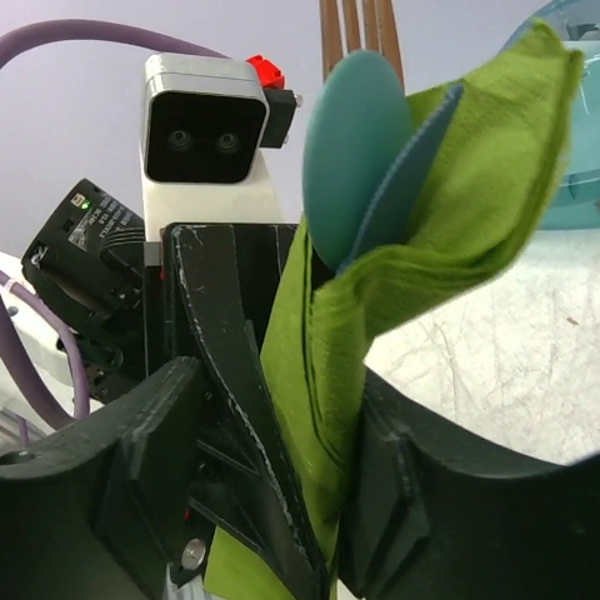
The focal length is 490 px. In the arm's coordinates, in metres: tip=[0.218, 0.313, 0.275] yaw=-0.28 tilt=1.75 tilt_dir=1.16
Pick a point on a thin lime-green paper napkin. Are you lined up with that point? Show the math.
Thin lime-green paper napkin: at (498, 169)
Where the gripper would land if it went straight down: (263, 366)
Gap right in the image: about 0.077 m
Gap up in the image: about -0.027 m, ignoring height (the point only appears above the landing spot because of the viewpoint)
Image right, in the arm's axes = (cos(yaw), sin(yaw)) = (cos(-0.28), sin(-0.28)) = (0.961, -0.276)
Image up, in the arm's axes = (-sin(yaw), cos(yaw)) = (0.276, 0.961)
Move = gap right * image right + gap up * image up = 0.077 * (0.961, -0.276) + (-0.027) * (0.276, 0.961) = (0.067, -0.047) m
Goal = tip + move = (0.218, 0.313) + (0.067, -0.047) = (0.285, 0.266) m
Distance to move = sqrt(0.067^2 + (-0.047)^2) = 0.082 m
Lined up (within 0.02 m)? 0.082 >= 0.02, so no
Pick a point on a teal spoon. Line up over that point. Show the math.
Teal spoon: at (361, 124)
Where the gripper would land if it went straight down: (263, 366)
Gap right in the image: about 0.062 m
Gap up in the image: about -0.012 m, ignoring height (the point only appears above the landing spot because of the viewpoint)
Image right, in the arm's axes = (cos(yaw), sin(yaw)) = (cos(-0.28), sin(-0.28)) = (0.961, -0.276)
Image up, in the arm's axes = (-sin(yaw), cos(yaw)) = (0.276, 0.961)
Move = gap right * image right + gap up * image up = 0.062 * (0.961, -0.276) + (-0.012) * (0.276, 0.961) = (0.056, -0.029) m
Goal = tip + move = (0.218, 0.313) + (0.056, -0.029) = (0.274, 0.284) m
Distance to move = sqrt(0.056^2 + (-0.029)^2) = 0.063 m
Lined up before the move (within 0.02 m)? 0.063 >= 0.02, so no
